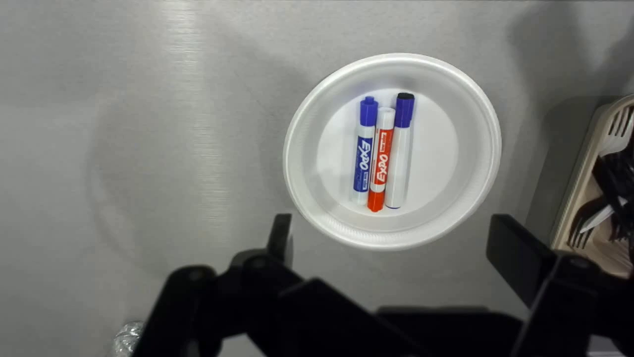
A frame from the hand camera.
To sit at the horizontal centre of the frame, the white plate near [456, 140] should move left.
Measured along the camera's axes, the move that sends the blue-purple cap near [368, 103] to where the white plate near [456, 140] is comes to 4 inches right, 1 inch down and 1 inch forward.
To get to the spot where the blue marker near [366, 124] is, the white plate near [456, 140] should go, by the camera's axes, 4 inches left, 1 inch up and 1 inch back.
